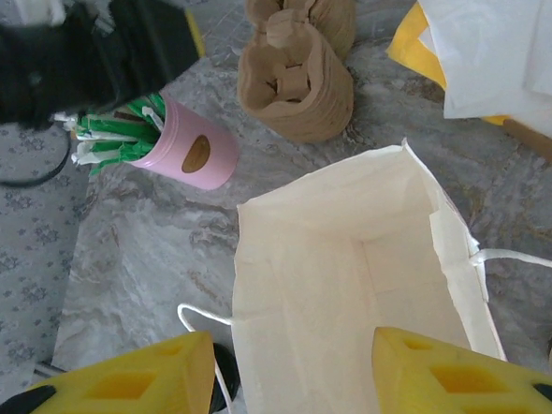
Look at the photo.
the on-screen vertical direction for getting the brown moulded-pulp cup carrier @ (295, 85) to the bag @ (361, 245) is down
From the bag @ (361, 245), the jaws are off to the left as seen in the photo.
